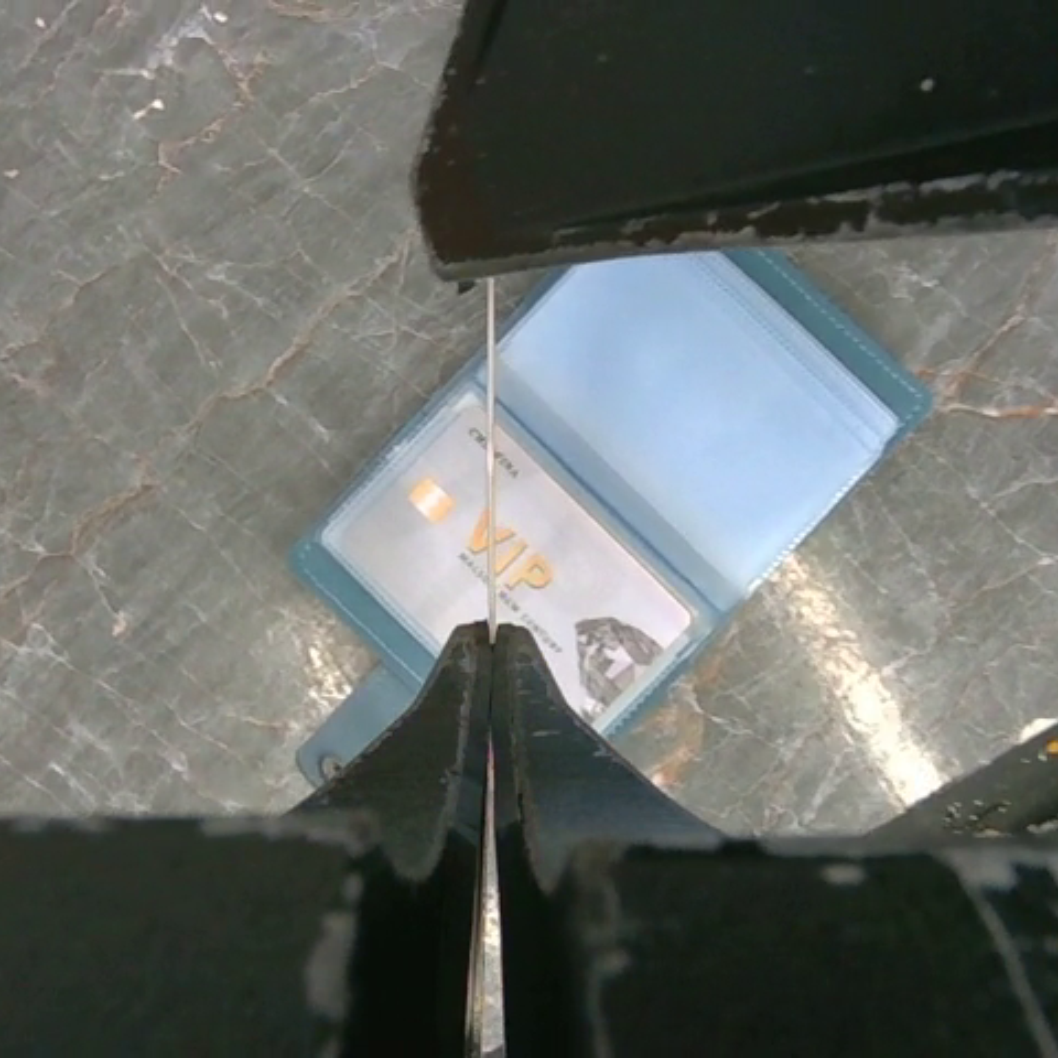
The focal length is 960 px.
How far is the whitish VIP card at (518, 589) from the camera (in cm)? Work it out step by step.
True size: about 9.2 cm
Edge pixels: (392, 463), (629, 700)
Size in the image = sqrt((629 - 392)^2 + (700 - 463)^2) = 335 px
Depth = focal length * true size / size in the image = 960 * 9.2 / 335 = 26.4 cm
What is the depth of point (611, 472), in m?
0.262
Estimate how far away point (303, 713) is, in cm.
27.5
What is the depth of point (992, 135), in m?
0.062
